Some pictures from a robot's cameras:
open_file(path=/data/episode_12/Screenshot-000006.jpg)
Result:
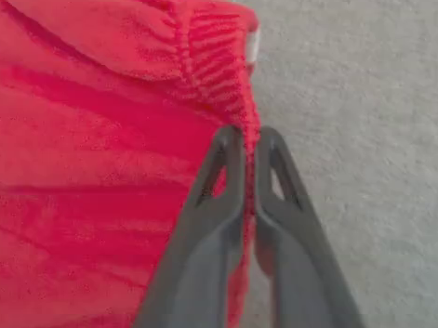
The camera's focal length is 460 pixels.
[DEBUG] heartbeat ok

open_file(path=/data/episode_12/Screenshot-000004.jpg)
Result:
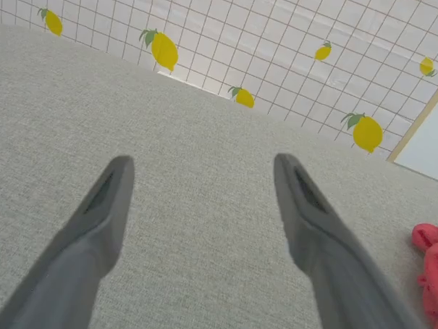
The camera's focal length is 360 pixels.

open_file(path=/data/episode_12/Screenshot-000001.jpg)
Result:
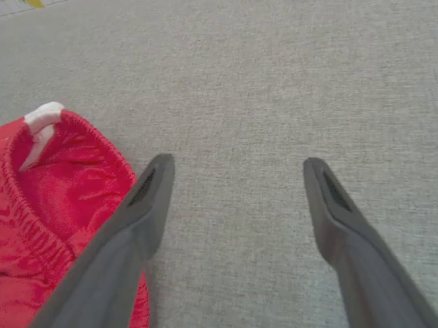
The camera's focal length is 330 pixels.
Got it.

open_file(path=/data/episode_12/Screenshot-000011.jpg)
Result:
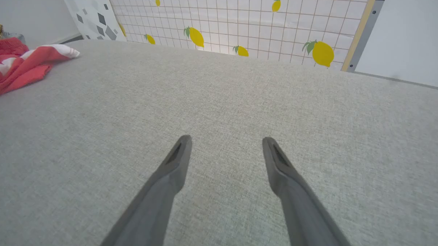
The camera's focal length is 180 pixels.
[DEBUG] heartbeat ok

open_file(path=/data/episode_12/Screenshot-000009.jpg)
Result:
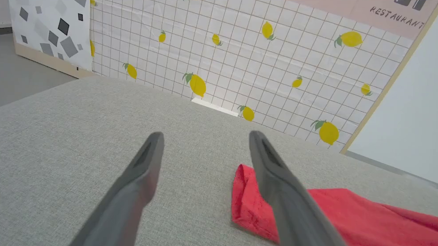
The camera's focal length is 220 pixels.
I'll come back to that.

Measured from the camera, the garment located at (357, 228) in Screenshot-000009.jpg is 0.259 meters away.
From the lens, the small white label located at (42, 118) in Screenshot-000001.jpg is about 0.189 meters away.
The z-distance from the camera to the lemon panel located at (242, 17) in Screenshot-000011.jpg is 0.683 meters.
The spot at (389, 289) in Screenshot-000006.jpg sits 0.164 meters from the camera.
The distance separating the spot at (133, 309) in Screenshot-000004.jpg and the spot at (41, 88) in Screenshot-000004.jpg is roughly 0.233 meters.
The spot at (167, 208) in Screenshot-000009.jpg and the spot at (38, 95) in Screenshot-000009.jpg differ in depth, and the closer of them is the spot at (167, 208) in Screenshot-000009.jpg.
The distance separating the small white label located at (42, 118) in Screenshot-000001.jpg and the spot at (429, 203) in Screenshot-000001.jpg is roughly 0.203 meters.
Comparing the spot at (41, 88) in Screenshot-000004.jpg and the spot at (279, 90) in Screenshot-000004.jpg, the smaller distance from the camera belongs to the spot at (41, 88) in Screenshot-000004.jpg.
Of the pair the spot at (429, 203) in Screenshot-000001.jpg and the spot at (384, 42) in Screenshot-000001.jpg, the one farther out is the spot at (384, 42) in Screenshot-000001.jpg.
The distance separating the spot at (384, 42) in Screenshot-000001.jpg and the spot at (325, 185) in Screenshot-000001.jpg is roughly 0.137 meters.
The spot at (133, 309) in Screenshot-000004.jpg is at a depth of 0.195 meters.
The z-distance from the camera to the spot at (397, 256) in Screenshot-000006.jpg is 0.166 meters.
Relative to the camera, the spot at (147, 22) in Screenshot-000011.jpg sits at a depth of 0.920 meters.
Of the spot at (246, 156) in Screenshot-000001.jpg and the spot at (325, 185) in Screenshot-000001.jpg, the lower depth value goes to the spot at (325, 185) in Screenshot-000001.jpg.
